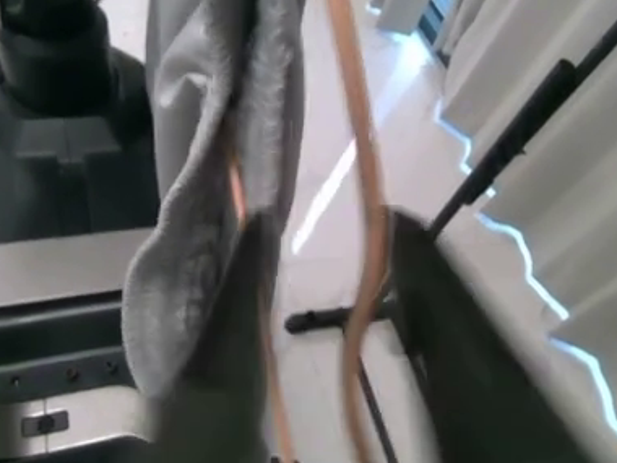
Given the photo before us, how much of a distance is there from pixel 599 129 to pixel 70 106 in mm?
1306

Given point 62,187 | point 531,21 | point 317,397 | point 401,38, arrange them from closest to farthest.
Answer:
point 62,187
point 317,397
point 531,21
point 401,38

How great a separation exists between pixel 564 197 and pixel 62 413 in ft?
4.709

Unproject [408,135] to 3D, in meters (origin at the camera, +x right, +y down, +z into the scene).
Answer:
(0.322, -0.314, 1.749)

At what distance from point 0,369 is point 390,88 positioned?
5.631 feet

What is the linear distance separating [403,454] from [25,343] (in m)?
0.943

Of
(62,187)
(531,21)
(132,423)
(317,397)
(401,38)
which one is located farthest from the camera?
(401,38)

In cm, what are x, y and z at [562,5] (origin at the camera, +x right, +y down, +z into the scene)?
(67.3, -60.1, 143.0)

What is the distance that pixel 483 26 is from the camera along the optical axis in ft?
5.613

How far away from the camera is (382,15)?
6.740 feet

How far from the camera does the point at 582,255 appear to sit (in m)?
1.417

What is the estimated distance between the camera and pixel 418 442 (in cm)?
113.2

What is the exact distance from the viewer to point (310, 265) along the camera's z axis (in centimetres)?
132.5

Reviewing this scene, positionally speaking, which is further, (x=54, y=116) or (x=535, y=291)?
(x=535, y=291)

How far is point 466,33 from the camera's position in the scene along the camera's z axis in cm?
181.1

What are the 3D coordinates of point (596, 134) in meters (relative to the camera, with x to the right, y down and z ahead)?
(0.720, -0.245, 1.351)

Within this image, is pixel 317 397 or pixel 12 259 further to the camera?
pixel 317 397

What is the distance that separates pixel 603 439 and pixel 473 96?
104.9 cm

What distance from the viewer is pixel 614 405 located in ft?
4.402

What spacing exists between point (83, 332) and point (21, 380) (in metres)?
0.049

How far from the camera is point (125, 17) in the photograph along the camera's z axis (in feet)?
5.537

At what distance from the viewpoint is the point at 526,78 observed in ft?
5.086

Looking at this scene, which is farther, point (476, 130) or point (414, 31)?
point (414, 31)
